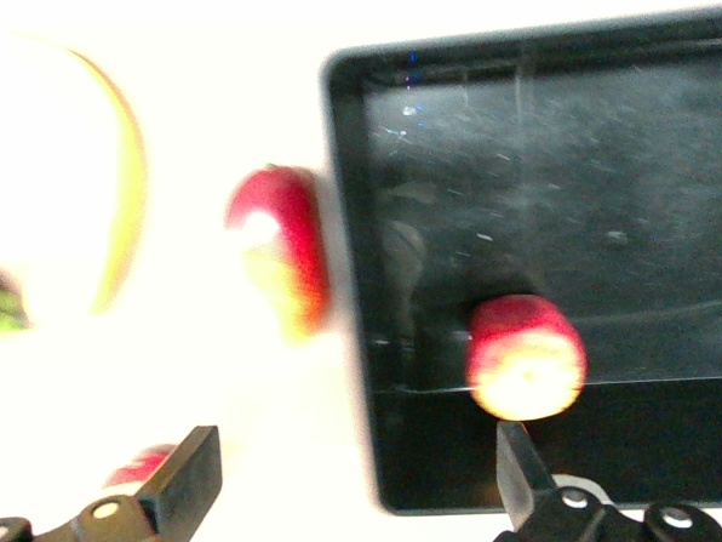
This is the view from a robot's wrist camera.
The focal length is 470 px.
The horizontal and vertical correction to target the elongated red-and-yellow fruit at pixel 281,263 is five centimetres to the left and five centimetres up.
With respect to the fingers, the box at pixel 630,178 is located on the right.
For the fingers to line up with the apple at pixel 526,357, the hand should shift nine centimetres to the right.
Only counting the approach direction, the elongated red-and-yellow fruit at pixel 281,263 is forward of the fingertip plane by ten centimetres.
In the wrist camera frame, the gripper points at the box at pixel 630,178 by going up.
